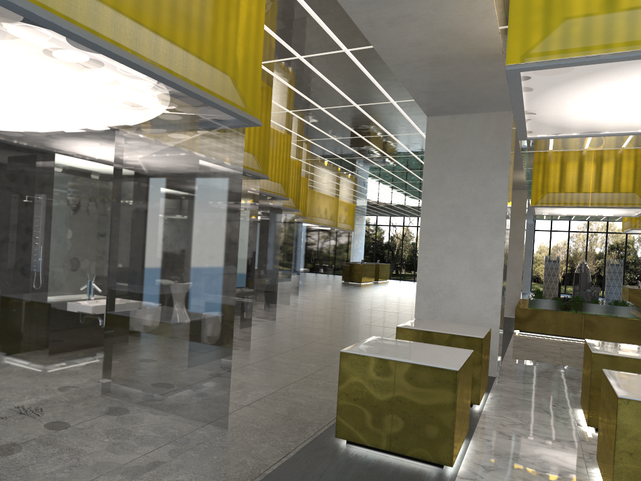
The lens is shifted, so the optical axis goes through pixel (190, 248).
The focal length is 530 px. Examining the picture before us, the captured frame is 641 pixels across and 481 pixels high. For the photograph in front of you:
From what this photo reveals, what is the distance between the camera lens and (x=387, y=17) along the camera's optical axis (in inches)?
270

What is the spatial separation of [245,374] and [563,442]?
4.73 m

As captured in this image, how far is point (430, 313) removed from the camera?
37.6ft

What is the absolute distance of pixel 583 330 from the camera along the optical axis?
16631 mm

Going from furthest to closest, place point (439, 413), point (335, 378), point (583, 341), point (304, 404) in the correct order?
1. point (583, 341)
2. point (335, 378)
3. point (304, 404)
4. point (439, 413)

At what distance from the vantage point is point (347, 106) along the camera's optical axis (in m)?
13.1

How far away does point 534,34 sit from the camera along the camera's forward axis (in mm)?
4891

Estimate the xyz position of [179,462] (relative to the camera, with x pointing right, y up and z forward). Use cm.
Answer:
(-13, -226, 566)

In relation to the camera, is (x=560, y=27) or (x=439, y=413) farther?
(x=439, y=413)

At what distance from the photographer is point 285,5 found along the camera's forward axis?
788 centimetres

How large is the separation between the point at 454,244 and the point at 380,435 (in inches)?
256

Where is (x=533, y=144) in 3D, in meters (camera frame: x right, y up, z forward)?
(10.30, 3.13, 16.03)

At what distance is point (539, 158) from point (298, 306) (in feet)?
32.0

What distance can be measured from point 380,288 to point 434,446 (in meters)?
32.1

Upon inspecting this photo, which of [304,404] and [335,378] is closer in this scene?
[304,404]

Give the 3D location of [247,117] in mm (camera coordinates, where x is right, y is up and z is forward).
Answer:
(689, 1576, 6419)

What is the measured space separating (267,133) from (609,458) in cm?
844

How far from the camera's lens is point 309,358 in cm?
1147

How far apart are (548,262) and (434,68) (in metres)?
14.2

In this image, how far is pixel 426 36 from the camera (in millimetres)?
7337

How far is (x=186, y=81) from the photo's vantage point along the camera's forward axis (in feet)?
17.6

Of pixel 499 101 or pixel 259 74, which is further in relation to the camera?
pixel 499 101

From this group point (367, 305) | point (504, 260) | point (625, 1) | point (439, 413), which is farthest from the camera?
point (367, 305)
